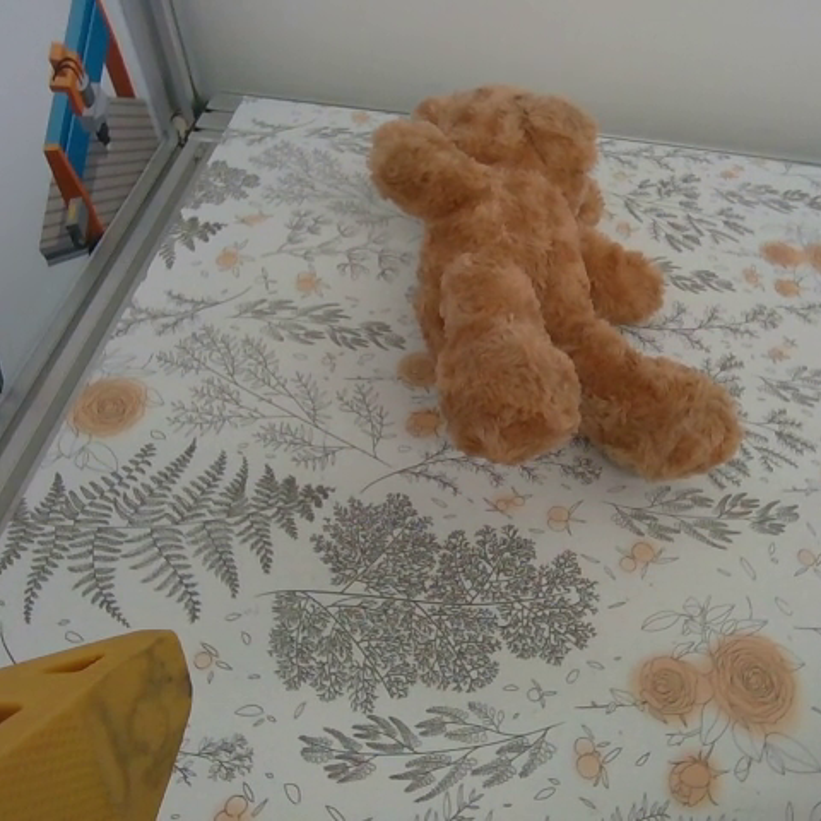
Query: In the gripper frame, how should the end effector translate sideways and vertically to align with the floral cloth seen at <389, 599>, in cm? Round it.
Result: It's 6cm left and 15cm down.
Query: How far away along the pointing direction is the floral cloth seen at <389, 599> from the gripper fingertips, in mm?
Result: 185mm along the approach axis.
